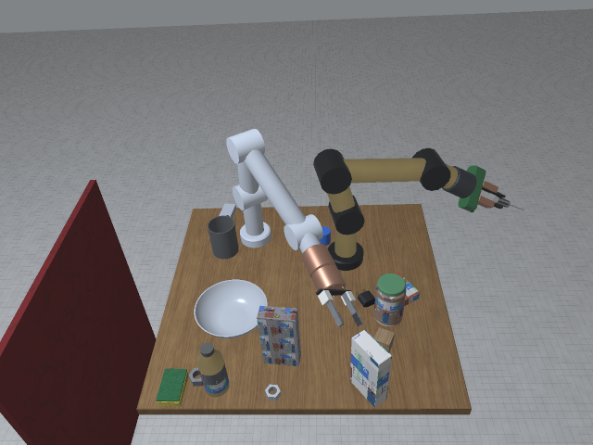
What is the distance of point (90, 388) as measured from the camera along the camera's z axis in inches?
64.75

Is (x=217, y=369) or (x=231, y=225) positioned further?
(x=231, y=225)

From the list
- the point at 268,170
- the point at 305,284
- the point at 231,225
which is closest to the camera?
the point at 268,170

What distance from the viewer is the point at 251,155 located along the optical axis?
1.374m

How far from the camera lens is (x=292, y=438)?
1959mm

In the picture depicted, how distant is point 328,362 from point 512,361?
4.061 feet

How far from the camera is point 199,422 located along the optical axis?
6.657 ft

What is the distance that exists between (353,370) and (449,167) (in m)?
0.614

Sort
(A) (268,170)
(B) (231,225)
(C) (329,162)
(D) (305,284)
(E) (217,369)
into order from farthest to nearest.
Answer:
(B) (231,225), (D) (305,284), (A) (268,170), (C) (329,162), (E) (217,369)

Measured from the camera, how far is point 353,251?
59.15 inches

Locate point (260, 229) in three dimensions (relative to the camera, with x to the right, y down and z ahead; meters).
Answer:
(-0.111, 0.022, 1.593)

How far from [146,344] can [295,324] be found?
121.8 cm

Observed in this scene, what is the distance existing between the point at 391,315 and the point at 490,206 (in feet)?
1.498

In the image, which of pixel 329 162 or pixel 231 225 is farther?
pixel 231 225

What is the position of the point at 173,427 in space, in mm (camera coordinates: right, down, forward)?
(-482, 806, 2017)

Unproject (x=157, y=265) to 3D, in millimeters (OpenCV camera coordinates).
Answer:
(-729, 227, 2703)

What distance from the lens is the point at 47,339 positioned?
1399 mm

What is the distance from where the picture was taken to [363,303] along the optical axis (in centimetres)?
139.3

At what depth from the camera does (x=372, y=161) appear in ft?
4.401

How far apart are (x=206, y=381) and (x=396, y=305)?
498 mm

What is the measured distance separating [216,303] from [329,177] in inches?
18.69

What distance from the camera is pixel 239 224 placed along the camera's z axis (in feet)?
5.564

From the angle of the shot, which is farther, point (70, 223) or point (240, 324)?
point (70, 223)
